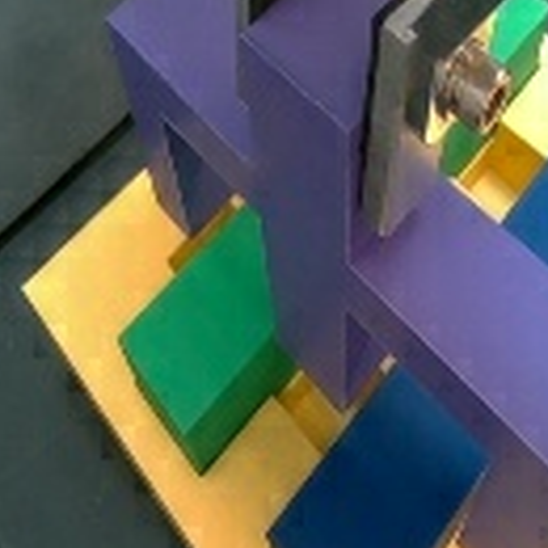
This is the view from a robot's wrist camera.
The depth of pixel <524, 69> is 282 millimeters.
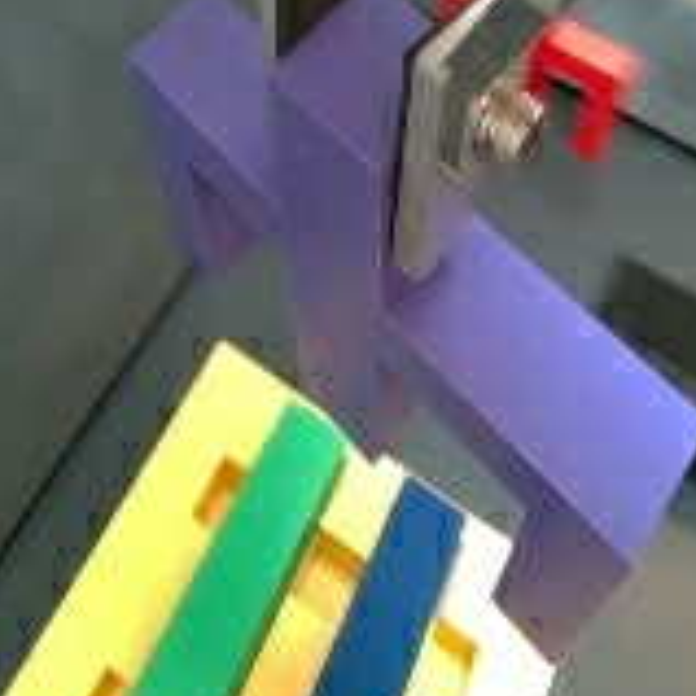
The depth of pixel <137, 32> is 478 millimeters.
